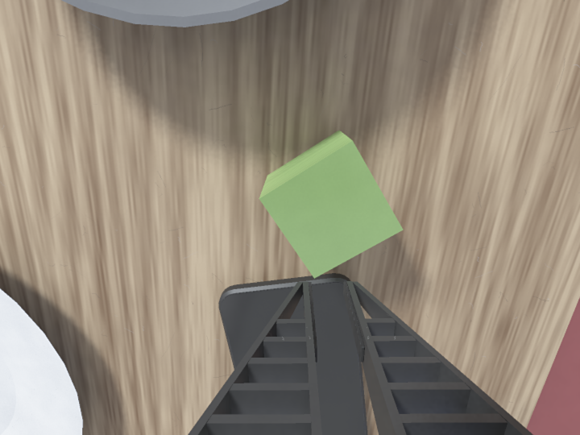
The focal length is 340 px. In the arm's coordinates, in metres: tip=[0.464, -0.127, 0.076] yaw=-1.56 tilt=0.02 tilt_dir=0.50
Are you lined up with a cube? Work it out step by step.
Cube: pixel (329, 205)
Going straight down, the gripper lands at: (319, 240)
Gap right in the picture: about 0.004 m
Gap up in the picture: about 0.015 m
Picture right, in the arm's axes = (cos(yaw), sin(yaw)) = (cos(-1.56), sin(-1.56)) = (0.011, -1.000)
Picture up, in the arm's axes = (-sin(yaw), cos(yaw)) = (1.000, 0.011)
Move = gap right * picture right + gap up * picture up = 0.004 * (0.011, -1.000) + 0.015 * (1.000, 0.011) = (0.015, -0.004) m
Target = tip + move = (0.464, -0.127) + (0.015, -0.004) = (0.479, -0.131) m
Distance to move = sqrt(0.015^2 + (-0.004)^2) = 0.016 m
Lined up (within 0.02 m)? 0.016 < 0.02, so yes
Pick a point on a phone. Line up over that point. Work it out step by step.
Phone: pixel (333, 341)
Going straight down, the gripper lands at: (319, 240)
Gap right in the picture: about 0.012 m
Gap up in the picture: about -0.078 m
Picture right, in the arm's axes = (cos(yaw), sin(yaw)) = (cos(-1.56), sin(-1.56)) = (0.011, -1.000)
Picture up, in the arm's axes = (-sin(yaw), cos(yaw)) = (1.000, 0.011)
Move = gap right * picture right + gap up * picture up = 0.012 * (0.011, -1.000) + (-0.078) * (1.000, 0.011) = (-0.078, -0.013) m
Target = tip + move = (0.464, -0.127) + (-0.078, -0.013) = (0.386, -0.140) m
Distance to move = sqrt((-0.078)^2 + (-0.013)^2) = 0.079 m
Lined up to begin with (within 0.02 m)? 0.079 >= 0.02, so no
